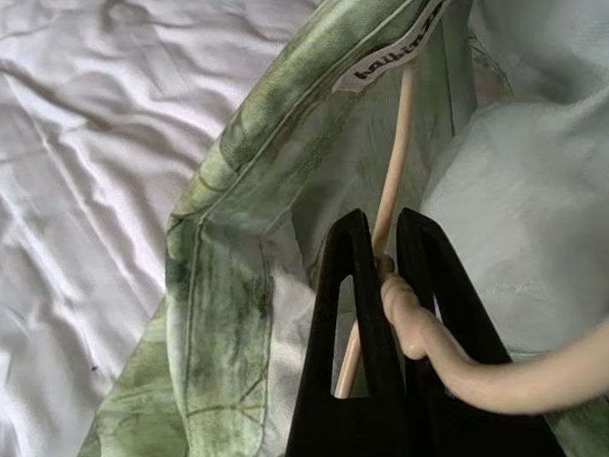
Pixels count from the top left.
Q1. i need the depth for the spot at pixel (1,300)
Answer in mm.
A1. 384 mm.

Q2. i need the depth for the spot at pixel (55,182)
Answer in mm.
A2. 427 mm.

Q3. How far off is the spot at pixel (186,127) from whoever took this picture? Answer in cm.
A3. 44.8 cm.

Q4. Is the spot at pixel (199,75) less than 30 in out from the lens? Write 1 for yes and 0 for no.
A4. 1

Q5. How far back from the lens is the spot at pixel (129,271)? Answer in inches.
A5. 15.3 in.

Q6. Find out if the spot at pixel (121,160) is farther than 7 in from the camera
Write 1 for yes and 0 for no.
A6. 1

